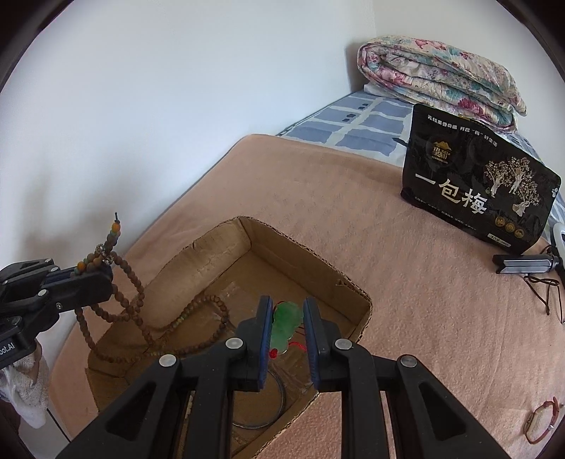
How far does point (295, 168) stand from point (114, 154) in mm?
311

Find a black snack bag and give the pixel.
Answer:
(477,184)

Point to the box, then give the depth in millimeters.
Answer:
(288, 259), 214 millimeters

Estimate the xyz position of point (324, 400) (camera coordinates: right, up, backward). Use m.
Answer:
(0.036, -0.139, -0.156)

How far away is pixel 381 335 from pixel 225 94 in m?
0.483

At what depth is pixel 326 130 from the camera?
0.491 m

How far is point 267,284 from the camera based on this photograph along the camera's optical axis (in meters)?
0.232

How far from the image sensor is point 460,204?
0.214 m

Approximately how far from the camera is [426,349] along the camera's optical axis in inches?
6.43

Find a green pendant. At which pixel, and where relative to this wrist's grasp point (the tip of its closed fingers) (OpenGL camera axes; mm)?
[286, 328], offset (0, -11, 11)

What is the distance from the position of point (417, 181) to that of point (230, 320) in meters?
0.290

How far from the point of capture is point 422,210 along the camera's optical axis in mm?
271

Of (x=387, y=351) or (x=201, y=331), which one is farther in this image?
(x=201, y=331)

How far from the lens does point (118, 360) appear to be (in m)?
0.169

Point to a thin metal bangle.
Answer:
(275, 399)

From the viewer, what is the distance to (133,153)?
0.889 ft

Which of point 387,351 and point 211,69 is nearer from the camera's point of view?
point 387,351

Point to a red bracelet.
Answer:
(540, 420)

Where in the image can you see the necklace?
(208, 300)

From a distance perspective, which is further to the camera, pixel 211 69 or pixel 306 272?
pixel 211 69

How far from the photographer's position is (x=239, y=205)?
1.074 ft

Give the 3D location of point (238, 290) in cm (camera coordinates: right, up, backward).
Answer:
(-4.9, -5.0, -23.1)

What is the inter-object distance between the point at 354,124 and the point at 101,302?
63.4 cm
